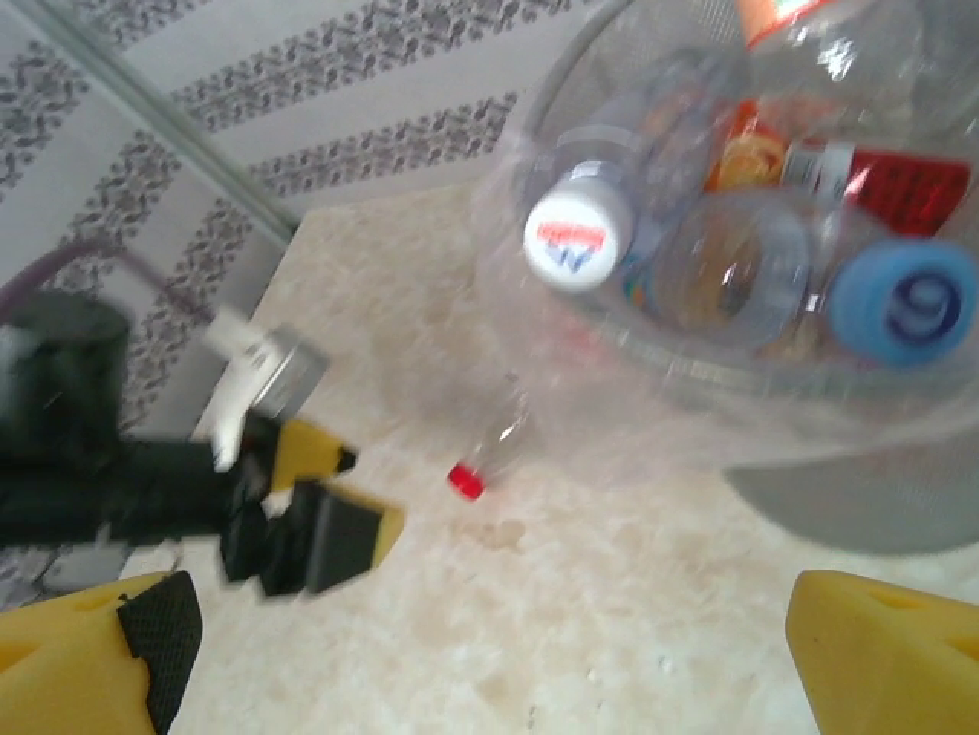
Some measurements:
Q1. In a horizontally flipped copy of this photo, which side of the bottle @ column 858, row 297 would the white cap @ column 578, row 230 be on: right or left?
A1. right

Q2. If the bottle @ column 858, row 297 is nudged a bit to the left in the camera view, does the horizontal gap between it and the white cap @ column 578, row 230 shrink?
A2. yes

